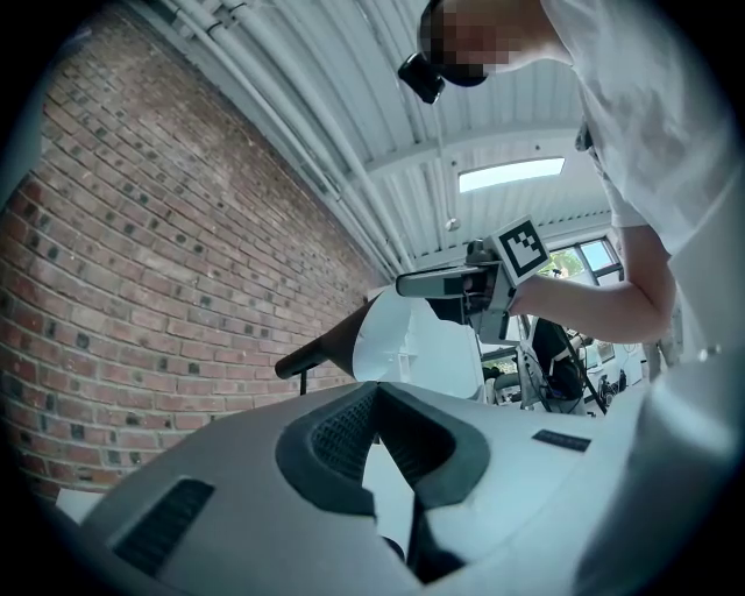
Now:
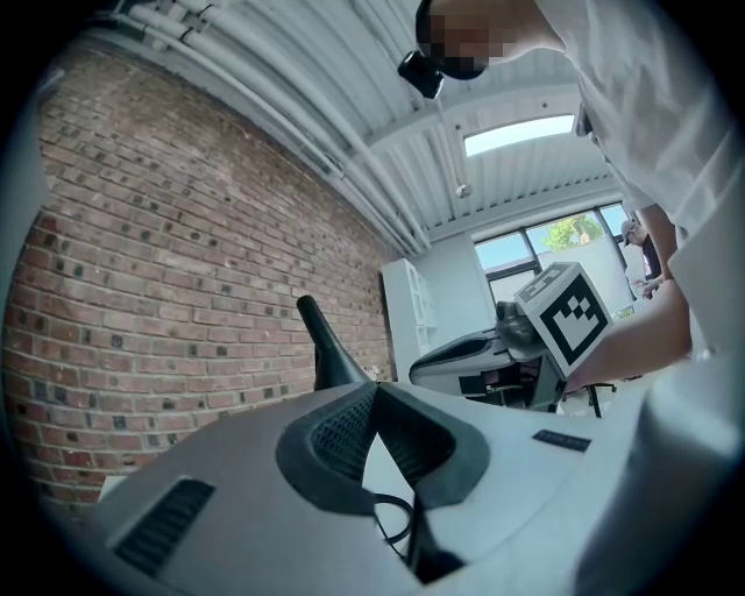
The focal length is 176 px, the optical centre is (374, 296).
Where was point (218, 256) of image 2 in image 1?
[201, 264]
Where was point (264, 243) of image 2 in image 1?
[252, 257]
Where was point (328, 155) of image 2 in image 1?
[327, 175]
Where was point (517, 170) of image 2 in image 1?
[504, 208]
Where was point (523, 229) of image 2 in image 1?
hidden
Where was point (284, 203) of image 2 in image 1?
[278, 217]
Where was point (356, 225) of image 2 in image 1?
[346, 247]
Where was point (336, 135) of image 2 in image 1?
[338, 157]
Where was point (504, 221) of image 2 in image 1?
hidden
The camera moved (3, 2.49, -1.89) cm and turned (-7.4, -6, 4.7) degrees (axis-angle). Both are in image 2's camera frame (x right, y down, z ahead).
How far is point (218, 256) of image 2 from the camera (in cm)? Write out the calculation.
Same point in image 1: (201, 264)
Lens distortion: too large to triangulate
Depth by eye ~ 55.5 cm
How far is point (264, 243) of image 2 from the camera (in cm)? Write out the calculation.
Same point in image 1: (252, 257)
Lens distortion: too large to triangulate
Depth by eye ~ 76.2 cm
